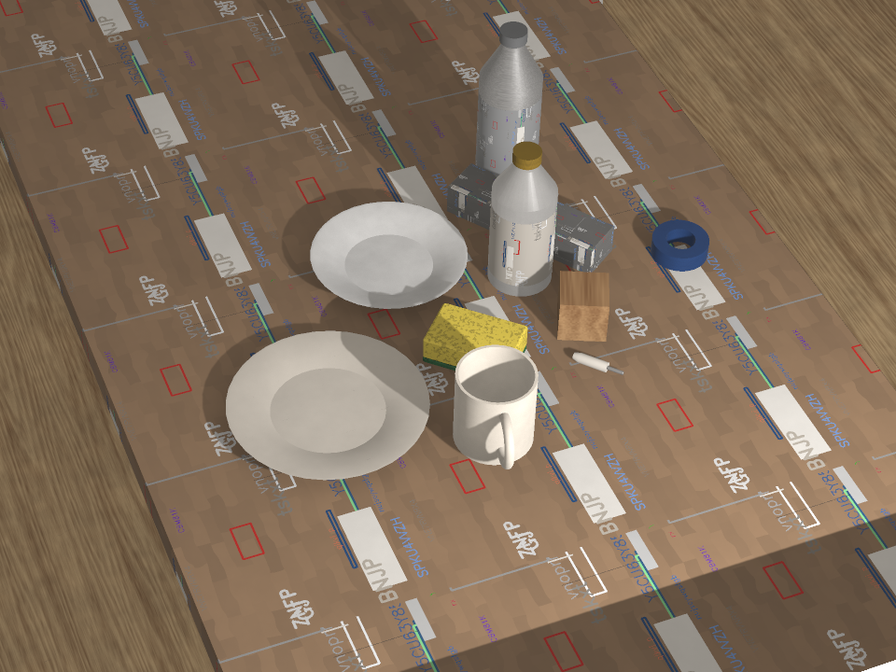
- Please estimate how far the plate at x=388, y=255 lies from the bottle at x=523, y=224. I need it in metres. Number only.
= 0.18
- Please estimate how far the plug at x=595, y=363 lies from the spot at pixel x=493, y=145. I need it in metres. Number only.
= 0.30
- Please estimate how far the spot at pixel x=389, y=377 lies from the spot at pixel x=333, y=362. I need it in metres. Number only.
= 0.06
